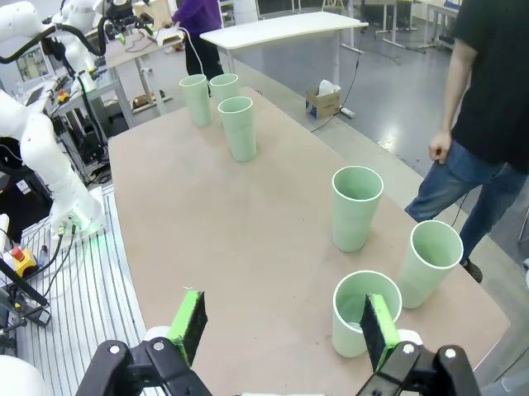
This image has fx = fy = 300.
Can you estimate how wide the pale green cup at 357,185 actually is?
7.5 cm
